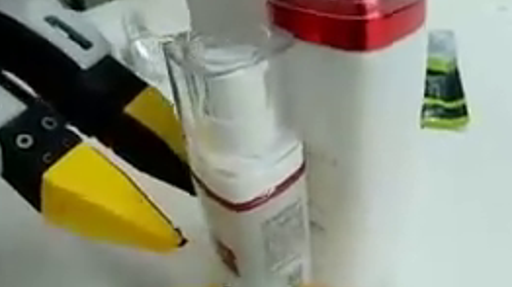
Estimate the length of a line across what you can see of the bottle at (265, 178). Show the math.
Actual size ≈ 3.1 cm
Opposite edges: (196, 189), (304, 172)
Apparent size = √((304 − 196)² + (189 − 172)²) = 109 px
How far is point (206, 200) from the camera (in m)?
0.12
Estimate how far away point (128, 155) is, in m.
0.16
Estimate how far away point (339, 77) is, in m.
0.10
